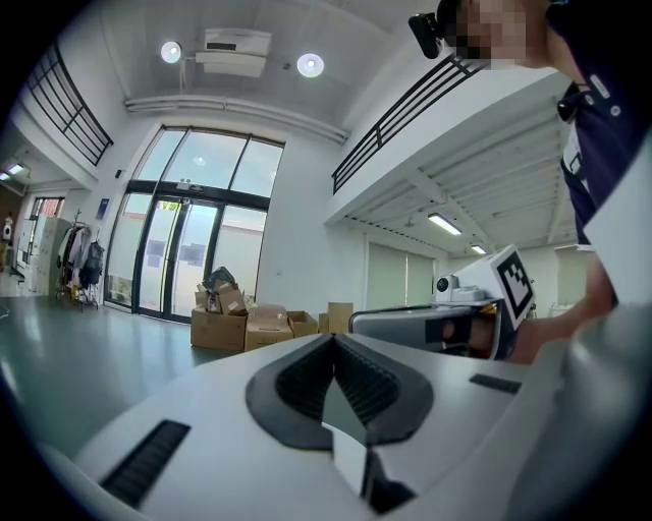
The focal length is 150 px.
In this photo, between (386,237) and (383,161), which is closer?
(383,161)

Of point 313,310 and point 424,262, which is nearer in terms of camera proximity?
point 313,310

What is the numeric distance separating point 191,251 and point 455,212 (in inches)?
203.30

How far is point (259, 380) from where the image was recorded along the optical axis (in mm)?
76

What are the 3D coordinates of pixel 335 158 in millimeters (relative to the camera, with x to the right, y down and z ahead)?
(215, -2732, 3682)

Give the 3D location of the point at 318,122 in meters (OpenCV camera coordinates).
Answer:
(-0.228, -3.372, 3.024)

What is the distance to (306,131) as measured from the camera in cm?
328.4

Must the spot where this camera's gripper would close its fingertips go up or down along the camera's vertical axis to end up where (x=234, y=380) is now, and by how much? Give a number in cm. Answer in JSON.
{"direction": "down", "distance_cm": 2.3}

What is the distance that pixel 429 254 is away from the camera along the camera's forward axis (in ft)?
16.019

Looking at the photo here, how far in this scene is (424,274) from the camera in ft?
15.979

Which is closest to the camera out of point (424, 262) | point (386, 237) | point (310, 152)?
point (310, 152)

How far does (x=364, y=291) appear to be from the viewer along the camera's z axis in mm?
3552

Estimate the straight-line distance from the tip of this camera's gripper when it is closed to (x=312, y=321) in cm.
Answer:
217.9

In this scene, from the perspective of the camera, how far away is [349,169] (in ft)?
9.347

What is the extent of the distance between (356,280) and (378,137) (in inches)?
112.77

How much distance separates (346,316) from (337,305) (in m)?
0.310

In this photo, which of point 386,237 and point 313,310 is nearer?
point 313,310

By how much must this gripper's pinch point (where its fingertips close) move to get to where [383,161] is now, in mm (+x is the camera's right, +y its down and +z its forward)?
(736, -1370, 1668)

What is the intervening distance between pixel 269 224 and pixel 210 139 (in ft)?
9.330

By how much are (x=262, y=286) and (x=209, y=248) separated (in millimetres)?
1315

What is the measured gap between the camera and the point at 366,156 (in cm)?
249.9

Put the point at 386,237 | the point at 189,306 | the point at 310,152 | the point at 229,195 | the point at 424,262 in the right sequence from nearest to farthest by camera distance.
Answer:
the point at 189,306 → the point at 229,195 → the point at 310,152 → the point at 386,237 → the point at 424,262

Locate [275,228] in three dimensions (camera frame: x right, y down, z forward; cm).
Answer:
(-102.7, -62.1, 291.2)

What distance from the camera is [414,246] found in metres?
4.547

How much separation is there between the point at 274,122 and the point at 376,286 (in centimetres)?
495.7

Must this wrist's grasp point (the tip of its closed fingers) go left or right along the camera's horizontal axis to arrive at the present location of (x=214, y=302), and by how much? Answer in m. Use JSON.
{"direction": "left", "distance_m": 1.638}

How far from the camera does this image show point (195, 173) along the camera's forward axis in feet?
8.126
